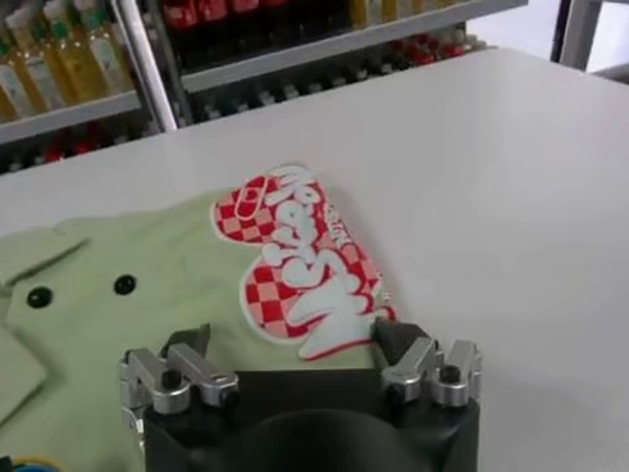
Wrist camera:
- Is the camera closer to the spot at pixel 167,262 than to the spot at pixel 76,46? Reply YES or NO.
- YES
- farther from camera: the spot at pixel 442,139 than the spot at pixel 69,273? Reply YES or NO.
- YES
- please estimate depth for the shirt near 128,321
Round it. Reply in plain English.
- The z-distance from the camera to the shirt near 128,321 is 10 inches.
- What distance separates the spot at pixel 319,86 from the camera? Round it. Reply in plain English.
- The z-distance from the camera to the spot at pixel 319,86 is 47 inches.
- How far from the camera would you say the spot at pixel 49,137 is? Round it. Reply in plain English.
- The scene depth at the spot at pixel 49,137 is 45 inches.
